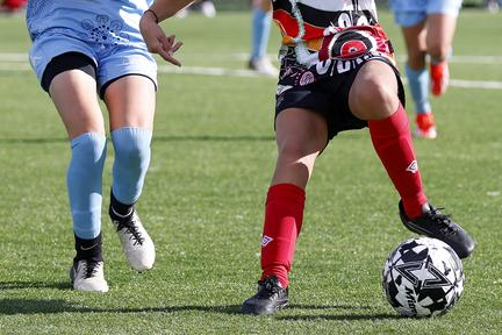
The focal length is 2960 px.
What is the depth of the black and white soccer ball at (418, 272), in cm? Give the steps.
Opposite edges: (381, 278), (465, 278)
Real size ≈ 30.4 cm
Apparent size = 465 − 381 = 84 px
Distance = focal length × real size / apparent size = 2960 × 30.4 / 84 = 1071.2 cm
